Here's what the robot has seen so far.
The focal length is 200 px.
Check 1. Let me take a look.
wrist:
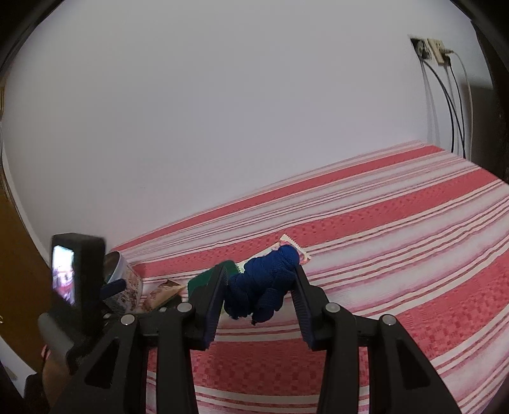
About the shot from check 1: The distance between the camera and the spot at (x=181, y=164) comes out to 458 millimeters.
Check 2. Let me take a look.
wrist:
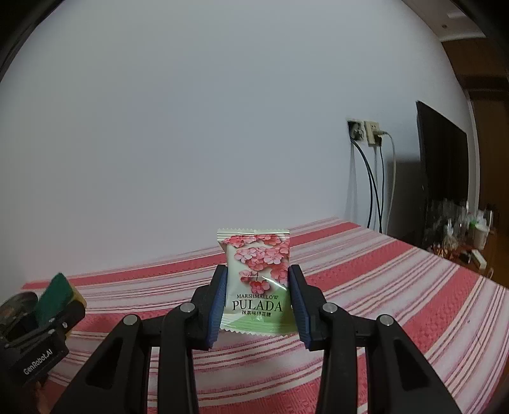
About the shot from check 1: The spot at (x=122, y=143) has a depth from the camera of 429 millimeters.
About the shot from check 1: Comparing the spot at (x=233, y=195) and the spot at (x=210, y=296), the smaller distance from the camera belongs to the spot at (x=210, y=296).
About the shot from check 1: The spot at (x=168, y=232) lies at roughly 494 millimeters from the camera.
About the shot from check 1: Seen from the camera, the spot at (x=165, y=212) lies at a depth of 536 millimeters.
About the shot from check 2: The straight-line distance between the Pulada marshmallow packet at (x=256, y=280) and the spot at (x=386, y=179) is 809 millimeters.
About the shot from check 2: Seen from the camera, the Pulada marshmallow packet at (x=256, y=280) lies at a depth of 109 millimeters.
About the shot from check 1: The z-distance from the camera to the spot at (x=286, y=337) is 152 millimeters.
